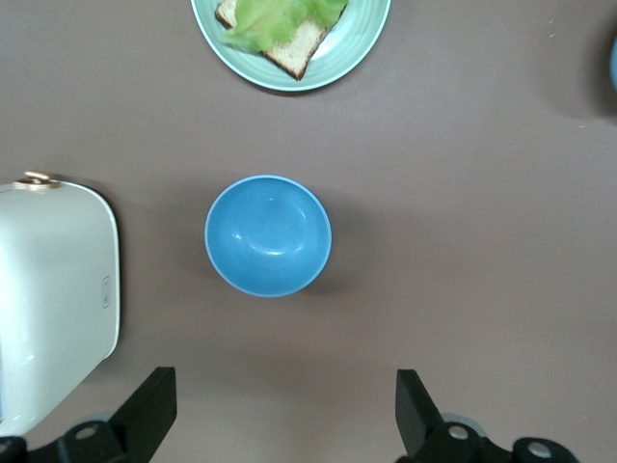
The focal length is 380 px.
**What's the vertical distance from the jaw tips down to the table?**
11.6 inches

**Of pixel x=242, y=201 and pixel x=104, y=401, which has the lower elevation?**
pixel x=104, y=401

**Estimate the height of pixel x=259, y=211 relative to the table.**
0.8 inches

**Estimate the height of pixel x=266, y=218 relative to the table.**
0.6 inches

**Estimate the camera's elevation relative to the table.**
17.2 inches

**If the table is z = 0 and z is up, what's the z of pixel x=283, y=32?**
1.1 inches

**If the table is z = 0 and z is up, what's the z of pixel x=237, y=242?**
1.0 inches

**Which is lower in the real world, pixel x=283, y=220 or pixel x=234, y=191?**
pixel x=283, y=220

